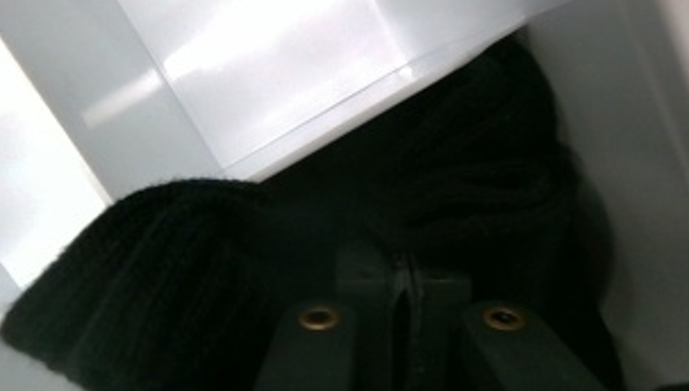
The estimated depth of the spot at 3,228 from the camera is 0.122 m.
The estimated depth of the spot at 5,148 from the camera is 0.117 m.
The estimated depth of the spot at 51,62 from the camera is 0.113 m.
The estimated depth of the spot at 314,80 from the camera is 0.117 m.
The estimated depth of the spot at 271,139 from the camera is 0.120 m.
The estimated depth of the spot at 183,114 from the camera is 0.118 m.
